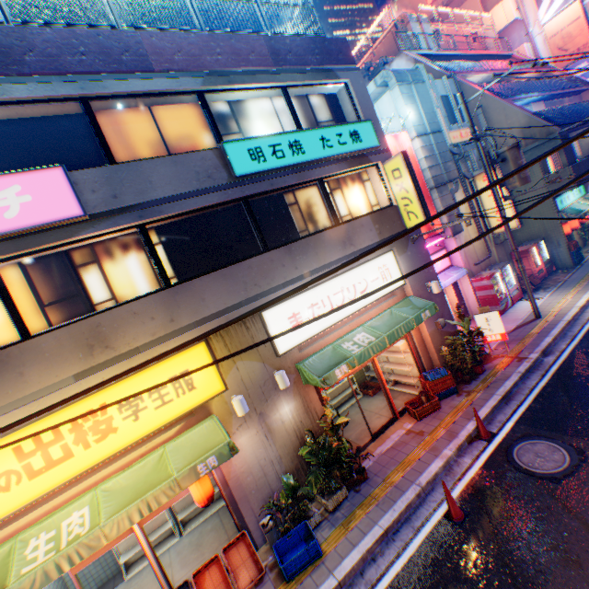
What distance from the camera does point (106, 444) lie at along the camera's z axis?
6.04 metres

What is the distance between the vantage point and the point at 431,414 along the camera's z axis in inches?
376

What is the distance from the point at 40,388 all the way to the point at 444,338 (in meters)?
11.8

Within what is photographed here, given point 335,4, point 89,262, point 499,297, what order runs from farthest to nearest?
point 335,4, point 499,297, point 89,262

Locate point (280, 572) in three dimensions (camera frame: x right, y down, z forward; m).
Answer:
(-0.32, 6.15, 6.50)

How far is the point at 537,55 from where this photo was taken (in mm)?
28703

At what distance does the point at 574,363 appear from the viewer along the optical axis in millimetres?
9422

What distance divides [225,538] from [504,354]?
11.2 metres

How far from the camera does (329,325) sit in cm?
886

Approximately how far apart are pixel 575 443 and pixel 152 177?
38.4ft

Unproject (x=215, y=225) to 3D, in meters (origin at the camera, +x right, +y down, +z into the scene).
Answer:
(-2.19, -1.90, 8.18)

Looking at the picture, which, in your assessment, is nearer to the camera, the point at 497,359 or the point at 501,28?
the point at 497,359

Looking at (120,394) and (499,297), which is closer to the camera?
(120,394)

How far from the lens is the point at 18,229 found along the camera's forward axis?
18.3 ft

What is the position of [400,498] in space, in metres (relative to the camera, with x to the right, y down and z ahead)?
(2.55, 4.89, 7.07)

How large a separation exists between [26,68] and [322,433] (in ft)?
36.1

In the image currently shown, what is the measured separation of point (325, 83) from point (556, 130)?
13749mm

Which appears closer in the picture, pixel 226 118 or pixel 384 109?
pixel 226 118

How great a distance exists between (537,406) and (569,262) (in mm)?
13319

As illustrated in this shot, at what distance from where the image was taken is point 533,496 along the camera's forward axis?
612 centimetres

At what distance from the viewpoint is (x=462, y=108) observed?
12.0 meters

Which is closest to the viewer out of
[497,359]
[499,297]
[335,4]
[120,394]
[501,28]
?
[120,394]

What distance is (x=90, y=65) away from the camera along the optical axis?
259 inches
